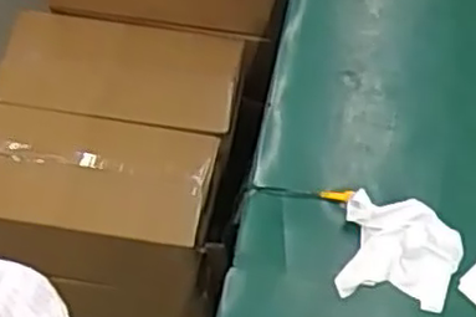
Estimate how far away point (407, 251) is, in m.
0.799
